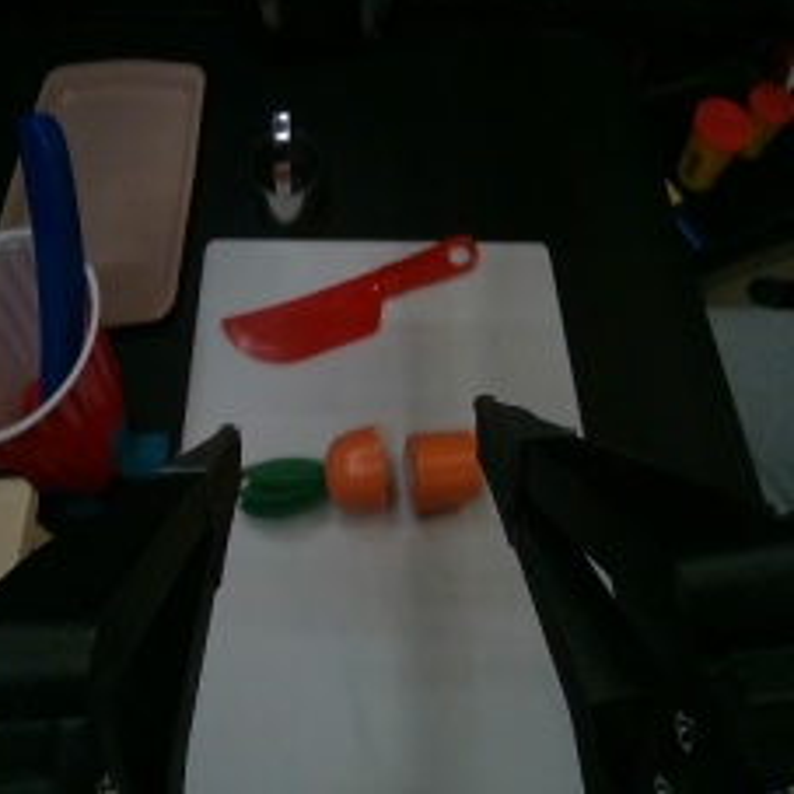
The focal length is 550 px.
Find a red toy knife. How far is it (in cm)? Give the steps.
Pixel: (348, 295)
Edge pixels: (238, 348), (475, 264)
Size in the image = sqrt((475 - 238)^2 + (348 - 264)^2) = 251 px
Real size ≈ 17.5 cm
Depth = focal length * real size / size in the image = 550 * 17.5 / 251 = 38.3 cm
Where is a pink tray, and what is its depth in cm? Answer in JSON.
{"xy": [117, 166], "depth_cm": 43.1}
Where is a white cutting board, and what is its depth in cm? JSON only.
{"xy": [386, 652], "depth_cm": 30.2}
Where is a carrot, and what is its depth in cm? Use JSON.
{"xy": [442, 470], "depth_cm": 30.9}
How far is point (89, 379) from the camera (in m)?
0.270
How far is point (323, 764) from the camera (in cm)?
28.1
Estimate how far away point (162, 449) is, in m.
0.343
